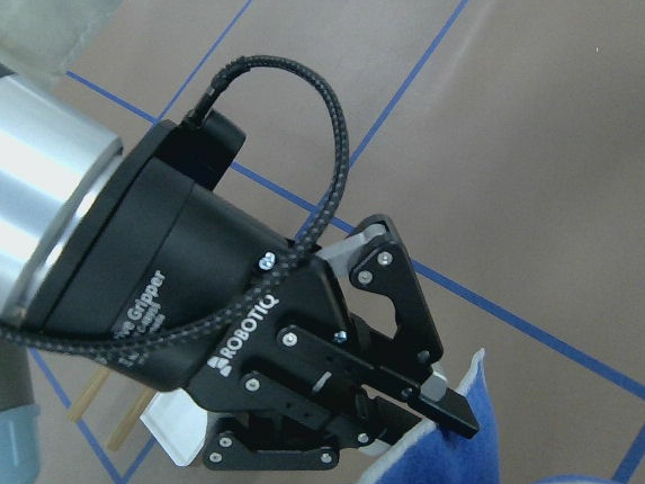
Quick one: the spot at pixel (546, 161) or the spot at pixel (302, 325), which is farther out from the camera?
the spot at pixel (546, 161)
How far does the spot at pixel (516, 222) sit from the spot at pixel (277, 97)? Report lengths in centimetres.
approximately 41.5 centimetres
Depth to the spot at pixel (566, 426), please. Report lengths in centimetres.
approximately 43.7 centimetres
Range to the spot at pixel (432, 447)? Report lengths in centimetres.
approximately 21.1 centimetres
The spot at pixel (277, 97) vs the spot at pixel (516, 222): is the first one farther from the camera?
yes
